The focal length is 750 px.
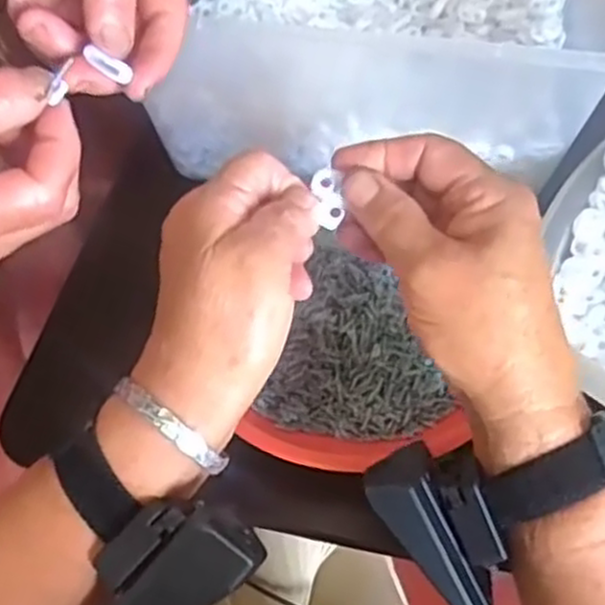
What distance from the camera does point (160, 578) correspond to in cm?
27.0

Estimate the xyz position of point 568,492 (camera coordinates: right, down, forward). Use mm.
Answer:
(98, 70, 276)

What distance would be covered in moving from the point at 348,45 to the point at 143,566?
392mm

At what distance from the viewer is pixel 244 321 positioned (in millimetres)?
279

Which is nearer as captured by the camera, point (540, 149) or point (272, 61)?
point (540, 149)

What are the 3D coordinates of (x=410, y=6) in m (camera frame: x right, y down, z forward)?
(0.084, -0.229, 0.590)

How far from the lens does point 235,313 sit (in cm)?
27.9

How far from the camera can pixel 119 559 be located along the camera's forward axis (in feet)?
0.893

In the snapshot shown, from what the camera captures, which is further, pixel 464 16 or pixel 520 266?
pixel 464 16

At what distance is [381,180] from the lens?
12.48 inches

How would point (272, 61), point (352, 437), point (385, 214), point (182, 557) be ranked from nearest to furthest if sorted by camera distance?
point (182, 557), point (385, 214), point (352, 437), point (272, 61)

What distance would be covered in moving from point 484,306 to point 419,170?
69mm

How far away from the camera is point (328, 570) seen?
585 millimetres

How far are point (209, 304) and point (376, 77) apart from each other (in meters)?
0.287

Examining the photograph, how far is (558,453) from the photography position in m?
0.279

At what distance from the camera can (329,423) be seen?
403 millimetres

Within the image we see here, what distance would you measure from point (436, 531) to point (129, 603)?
0.396 feet

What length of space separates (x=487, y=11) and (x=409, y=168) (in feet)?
0.967

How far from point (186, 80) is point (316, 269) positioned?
0.161 m

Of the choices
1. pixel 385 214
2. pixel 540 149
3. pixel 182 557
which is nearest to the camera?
pixel 182 557

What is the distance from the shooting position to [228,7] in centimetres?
53.1

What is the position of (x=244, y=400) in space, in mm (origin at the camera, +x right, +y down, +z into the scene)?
(-23, 39, 293)

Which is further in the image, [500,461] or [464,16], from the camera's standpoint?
[464,16]
